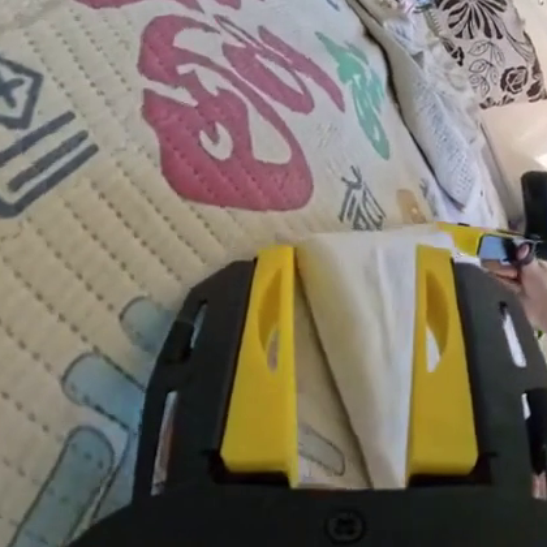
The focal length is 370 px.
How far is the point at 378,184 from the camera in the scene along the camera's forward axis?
32.1cm

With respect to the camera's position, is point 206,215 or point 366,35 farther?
point 366,35

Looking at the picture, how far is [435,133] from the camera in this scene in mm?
488

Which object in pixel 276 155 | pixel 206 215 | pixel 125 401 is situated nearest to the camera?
pixel 125 401

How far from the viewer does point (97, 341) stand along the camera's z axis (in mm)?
108

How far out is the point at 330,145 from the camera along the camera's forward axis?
0.864 feet

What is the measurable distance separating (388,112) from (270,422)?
1.531ft

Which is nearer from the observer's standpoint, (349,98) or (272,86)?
(272,86)

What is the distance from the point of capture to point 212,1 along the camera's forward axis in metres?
0.203

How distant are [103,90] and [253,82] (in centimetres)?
10.8

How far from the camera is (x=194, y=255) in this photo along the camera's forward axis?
0.481 feet

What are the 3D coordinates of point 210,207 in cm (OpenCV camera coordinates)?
(-2.8, -2.8, 15.9)

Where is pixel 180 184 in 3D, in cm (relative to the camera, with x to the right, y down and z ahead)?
(-4.0, -3.6, 15.0)

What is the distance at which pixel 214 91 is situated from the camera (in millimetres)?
180

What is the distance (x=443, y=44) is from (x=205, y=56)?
115.3cm

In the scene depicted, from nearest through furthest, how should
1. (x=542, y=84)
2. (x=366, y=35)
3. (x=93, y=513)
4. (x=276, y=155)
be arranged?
(x=93, y=513)
(x=276, y=155)
(x=366, y=35)
(x=542, y=84)

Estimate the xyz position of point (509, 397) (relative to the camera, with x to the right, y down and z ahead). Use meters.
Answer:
(0.049, 0.028, 0.065)

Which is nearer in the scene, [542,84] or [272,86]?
[272,86]

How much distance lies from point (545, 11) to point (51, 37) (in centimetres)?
176.7

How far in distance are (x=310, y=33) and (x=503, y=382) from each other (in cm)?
35.3

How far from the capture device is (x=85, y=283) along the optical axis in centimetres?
11.1

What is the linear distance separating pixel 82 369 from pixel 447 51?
1223 mm

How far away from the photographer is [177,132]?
0.155 m
